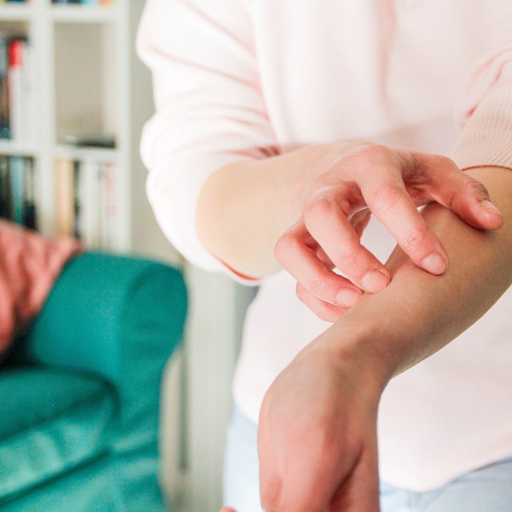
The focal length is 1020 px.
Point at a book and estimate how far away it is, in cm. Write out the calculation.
Location: (16, 90)
Opposite edges: (14, 39), (17, 139)
Size in pixels = √((17 − 14)² + (139 − 39)²) = 100 px
Actual size ≈ 18.7 cm
Depth = focal length × actual size ÷ size in pixels = 1020 × 18.7 ÷ 100 = 190.7 cm
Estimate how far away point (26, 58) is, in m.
1.901
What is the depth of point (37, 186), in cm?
195.7
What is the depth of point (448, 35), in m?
0.934
